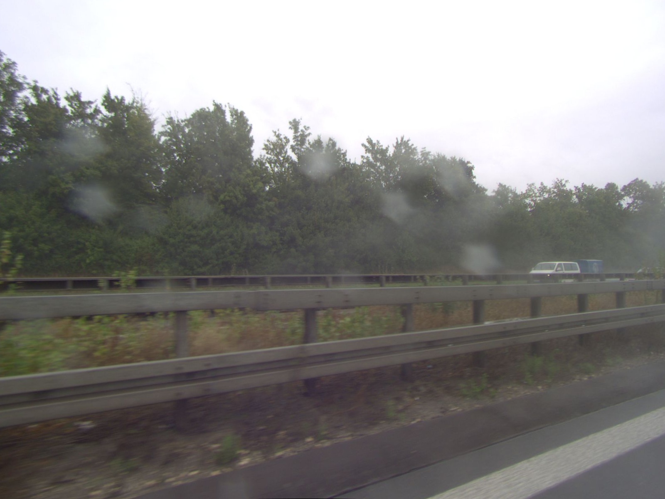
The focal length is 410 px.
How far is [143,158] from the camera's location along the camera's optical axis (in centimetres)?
3002

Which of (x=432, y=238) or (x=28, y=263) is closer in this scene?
(x=28, y=263)

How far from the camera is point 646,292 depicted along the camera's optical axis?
1103cm

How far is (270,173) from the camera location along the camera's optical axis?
36919mm

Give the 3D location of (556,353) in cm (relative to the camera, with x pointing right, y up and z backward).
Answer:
(329, -146, -622)

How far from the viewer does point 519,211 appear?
5012 cm

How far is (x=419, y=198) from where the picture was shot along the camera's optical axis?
135 feet

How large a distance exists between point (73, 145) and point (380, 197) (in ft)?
78.9

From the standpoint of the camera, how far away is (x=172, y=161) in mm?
30493

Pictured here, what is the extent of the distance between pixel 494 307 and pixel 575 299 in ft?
8.22

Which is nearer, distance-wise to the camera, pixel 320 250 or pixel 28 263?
pixel 28 263

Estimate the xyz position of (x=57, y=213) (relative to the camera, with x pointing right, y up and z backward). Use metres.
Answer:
(-17.13, 2.19, -24.58)

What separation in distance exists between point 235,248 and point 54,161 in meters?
12.0

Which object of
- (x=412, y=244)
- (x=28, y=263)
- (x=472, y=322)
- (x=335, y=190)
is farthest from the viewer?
(x=412, y=244)

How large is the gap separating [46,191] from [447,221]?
34.9 m

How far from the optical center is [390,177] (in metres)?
41.7

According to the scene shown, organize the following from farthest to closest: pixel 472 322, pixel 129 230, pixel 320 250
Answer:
pixel 320 250 → pixel 129 230 → pixel 472 322

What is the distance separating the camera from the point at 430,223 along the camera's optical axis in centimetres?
4447

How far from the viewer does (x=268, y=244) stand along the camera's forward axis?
102 feet

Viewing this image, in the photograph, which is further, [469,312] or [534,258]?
[534,258]

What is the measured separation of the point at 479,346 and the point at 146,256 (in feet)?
83.5

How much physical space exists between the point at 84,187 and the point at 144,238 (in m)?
4.58

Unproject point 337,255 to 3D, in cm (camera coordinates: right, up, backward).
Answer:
(37, -43, -3347)
